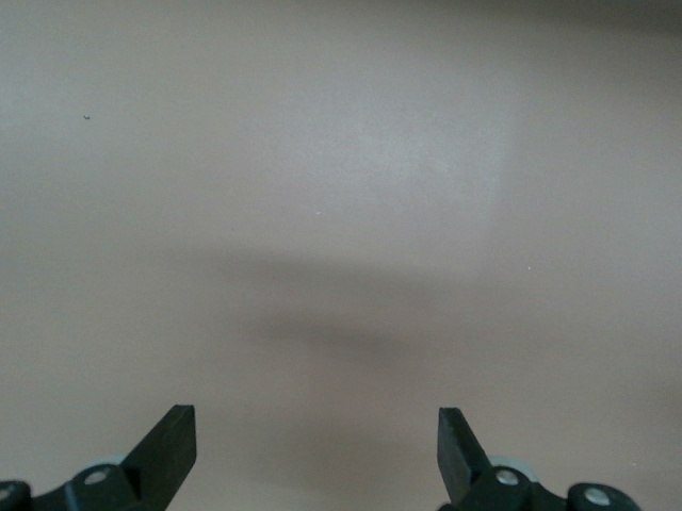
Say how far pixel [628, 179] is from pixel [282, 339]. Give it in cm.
It's about 47.1 centimeters.

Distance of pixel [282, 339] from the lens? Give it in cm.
Maybe 54.2 centimeters.

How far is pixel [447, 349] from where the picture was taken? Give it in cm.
53.7 centimeters.

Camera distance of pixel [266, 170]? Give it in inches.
The camera is 20.0 inches from pixel [266, 170].

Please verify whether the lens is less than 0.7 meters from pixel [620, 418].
Yes

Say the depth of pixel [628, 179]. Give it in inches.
Somewhere near 19.5 inches.

